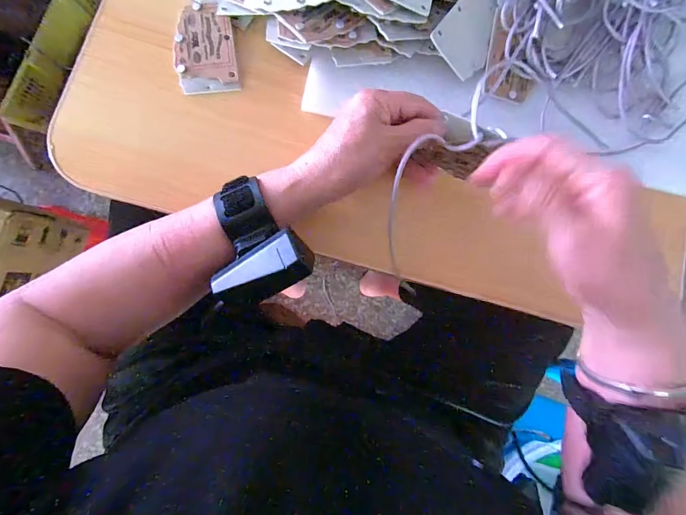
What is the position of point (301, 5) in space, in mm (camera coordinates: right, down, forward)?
(-34, -209, 276)

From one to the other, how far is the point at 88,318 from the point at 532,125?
0.402 meters

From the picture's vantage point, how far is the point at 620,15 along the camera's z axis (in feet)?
1.107

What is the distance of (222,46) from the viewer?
1.012 feet

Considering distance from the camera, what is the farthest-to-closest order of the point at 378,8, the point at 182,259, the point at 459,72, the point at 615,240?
the point at 459,72
the point at 378,8
the point at 182,259
the point at 615,240

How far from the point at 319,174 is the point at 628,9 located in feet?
1.156

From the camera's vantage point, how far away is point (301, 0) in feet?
0.902

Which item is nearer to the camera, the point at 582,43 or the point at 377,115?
the point at 377,115

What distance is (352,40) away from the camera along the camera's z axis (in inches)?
11.53

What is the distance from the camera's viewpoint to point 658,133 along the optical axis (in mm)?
343

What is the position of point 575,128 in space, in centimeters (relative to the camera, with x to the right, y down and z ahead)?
(21.8, -12.4, 33.3)

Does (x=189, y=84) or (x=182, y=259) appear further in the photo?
(x=189, y=84)

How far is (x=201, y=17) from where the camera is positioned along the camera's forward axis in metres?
0.306

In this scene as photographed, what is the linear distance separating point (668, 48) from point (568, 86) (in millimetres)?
126

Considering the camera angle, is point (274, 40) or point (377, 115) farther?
point (274, 40)

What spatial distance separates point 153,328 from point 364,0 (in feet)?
1.028

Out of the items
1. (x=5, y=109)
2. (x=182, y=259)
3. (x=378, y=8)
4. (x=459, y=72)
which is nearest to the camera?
(x=182, y=259)

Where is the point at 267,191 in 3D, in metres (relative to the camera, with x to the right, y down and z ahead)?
(-0.055, -0.049, 0.249)

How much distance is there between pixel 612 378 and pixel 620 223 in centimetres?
10.3

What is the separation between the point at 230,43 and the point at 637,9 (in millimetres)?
388

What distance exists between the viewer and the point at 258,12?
0.959ft

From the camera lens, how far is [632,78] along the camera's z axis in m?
0.339

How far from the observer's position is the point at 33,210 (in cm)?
55.0
